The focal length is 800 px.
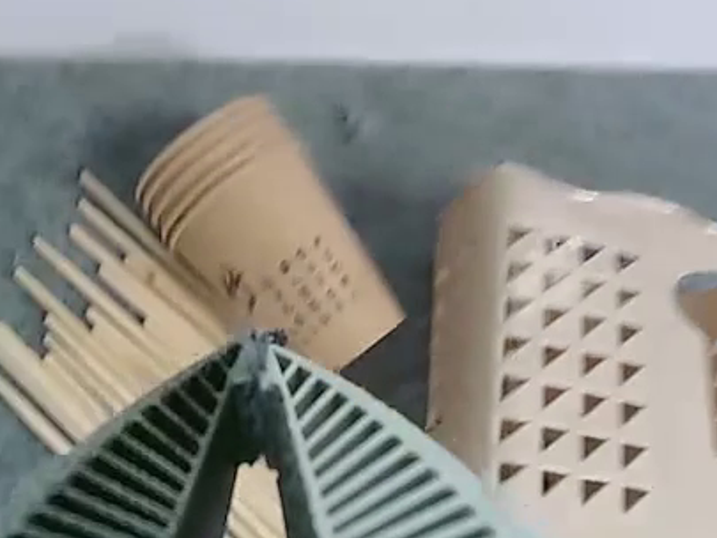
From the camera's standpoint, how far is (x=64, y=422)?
0.326 metres

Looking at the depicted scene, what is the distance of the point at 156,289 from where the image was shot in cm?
36.3

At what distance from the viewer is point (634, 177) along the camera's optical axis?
1.515 ft

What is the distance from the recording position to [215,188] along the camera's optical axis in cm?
32.6

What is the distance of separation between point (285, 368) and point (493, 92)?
1.218ft

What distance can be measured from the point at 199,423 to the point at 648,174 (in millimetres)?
403

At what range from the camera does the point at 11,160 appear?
1.244 ft

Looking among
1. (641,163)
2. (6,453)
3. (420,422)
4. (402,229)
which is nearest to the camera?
(6,453)

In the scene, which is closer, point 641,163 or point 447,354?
point 447,354

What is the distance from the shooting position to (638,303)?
1.084 ft

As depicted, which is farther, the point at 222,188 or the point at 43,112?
the point at 43,112

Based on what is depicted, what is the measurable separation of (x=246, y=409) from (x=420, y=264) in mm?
286

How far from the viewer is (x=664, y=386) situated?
0.319 m

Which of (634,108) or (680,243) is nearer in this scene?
(680,243)

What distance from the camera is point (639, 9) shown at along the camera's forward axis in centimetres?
45.9

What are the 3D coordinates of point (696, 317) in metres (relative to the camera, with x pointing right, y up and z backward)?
(0.135, -0.019, -0.338)

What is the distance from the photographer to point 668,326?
331 millimetres

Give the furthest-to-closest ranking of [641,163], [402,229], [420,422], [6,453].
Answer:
[641,163], [402,229], [420,422], [6,453]

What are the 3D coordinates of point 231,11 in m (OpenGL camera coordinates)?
(-0.066, 0.134, -0.409)

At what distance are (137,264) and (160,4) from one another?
0.136 m

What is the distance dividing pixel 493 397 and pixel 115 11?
0.265 m

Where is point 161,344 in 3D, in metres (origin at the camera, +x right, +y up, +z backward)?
(-0.088, -0.034, -0.352)

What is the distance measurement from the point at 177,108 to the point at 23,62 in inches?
3.33
